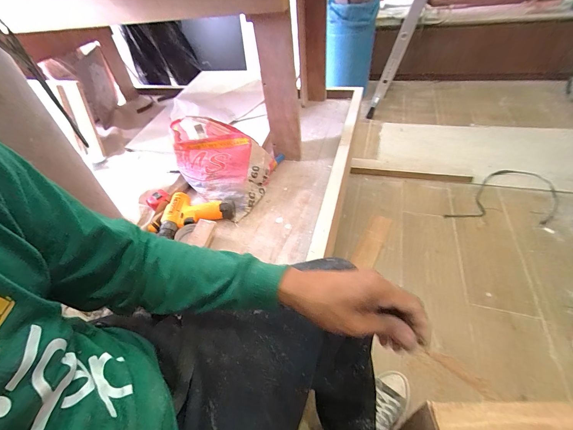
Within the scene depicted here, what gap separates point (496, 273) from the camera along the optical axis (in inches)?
40.85

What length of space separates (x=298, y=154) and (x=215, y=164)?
309 mm

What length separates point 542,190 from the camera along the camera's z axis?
4.426 feet

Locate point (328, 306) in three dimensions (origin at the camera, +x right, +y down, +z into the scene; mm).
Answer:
(46, 101, 310)

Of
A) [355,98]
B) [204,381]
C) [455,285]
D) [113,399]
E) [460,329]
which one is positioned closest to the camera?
[113,399]

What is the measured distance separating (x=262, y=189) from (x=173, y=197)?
27.1cm

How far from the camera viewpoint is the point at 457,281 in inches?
40.78

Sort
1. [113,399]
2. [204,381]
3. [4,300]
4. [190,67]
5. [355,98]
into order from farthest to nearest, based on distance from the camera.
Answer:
[190,67] → [355,98] → [204,381] → [113,399] → [4,300]

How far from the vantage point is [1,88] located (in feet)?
1.463

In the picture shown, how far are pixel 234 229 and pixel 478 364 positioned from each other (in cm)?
80.7

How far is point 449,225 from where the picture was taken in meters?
1.234

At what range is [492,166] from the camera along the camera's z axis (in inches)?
59.96

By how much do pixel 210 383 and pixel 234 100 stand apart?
4.043ft

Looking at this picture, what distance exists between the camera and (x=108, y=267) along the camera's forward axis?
0.315m

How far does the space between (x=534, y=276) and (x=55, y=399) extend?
1333mm

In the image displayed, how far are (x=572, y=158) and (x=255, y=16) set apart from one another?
1768mm

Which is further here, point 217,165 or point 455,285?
point 455,285

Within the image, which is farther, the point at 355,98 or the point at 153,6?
the point at 355,98

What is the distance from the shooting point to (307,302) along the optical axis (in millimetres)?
318

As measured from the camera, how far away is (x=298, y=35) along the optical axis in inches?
41.27

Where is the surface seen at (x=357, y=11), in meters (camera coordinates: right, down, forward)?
(0.435, -1.264, 1.709)

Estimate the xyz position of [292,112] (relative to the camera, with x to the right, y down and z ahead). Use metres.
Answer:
(0.015, -0.319, 0.850)

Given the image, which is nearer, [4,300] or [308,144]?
[4,300]
